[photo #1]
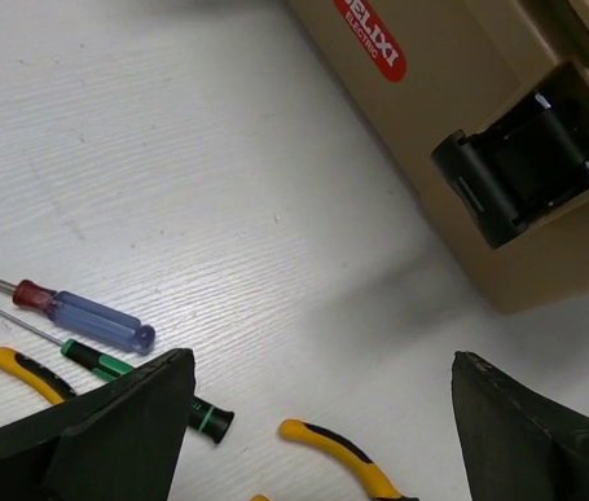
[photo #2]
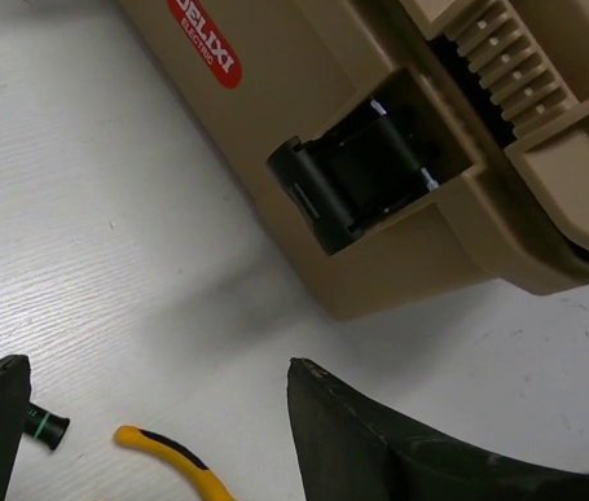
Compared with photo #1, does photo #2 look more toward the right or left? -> right
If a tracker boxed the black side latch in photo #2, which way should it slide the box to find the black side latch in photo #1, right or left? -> right
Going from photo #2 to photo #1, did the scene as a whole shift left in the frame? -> no
